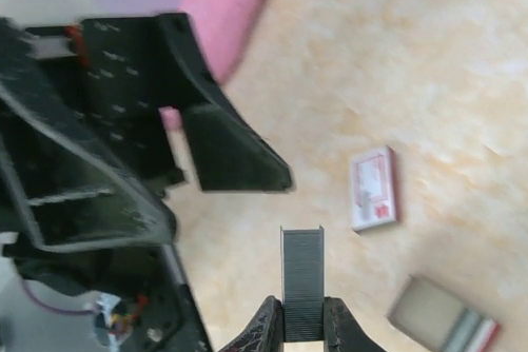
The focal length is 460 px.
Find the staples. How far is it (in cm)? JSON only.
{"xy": [302, 274], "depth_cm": 13.9}
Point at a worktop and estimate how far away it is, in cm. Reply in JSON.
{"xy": [527, 144], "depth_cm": 32.9}
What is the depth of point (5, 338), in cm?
70.6
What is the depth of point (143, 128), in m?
0.255
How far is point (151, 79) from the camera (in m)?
0.248
